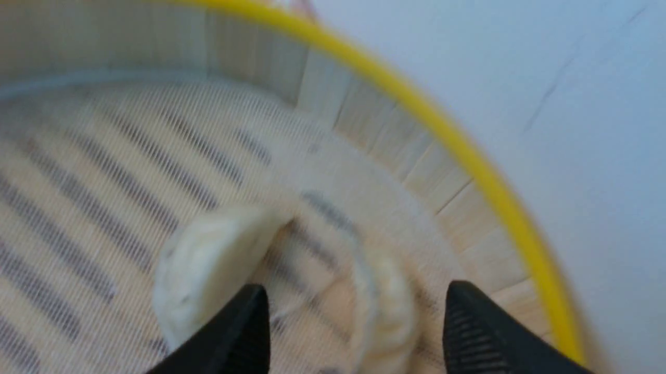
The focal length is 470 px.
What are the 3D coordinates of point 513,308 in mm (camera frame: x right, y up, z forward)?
(59, -39, 164)

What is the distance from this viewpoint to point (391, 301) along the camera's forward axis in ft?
0.524

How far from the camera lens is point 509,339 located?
0.086 metres

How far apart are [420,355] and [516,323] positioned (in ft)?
0.243

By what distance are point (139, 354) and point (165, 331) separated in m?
0.010

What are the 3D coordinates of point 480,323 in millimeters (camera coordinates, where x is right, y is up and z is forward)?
(27, -25, 94)

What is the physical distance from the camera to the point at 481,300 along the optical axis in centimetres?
10.2

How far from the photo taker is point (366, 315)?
6.18 inches

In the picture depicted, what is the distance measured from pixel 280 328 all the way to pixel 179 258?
3.9cm

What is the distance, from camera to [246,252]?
0.509ft

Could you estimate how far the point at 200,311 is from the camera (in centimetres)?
14.3

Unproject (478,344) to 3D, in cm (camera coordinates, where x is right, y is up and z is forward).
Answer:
(2.7, -3.0, 9.5)

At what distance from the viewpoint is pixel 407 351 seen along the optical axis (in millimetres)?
156

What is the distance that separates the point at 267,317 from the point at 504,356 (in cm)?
5.5

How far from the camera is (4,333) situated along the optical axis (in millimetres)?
136

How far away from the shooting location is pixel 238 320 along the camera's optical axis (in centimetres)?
9.5
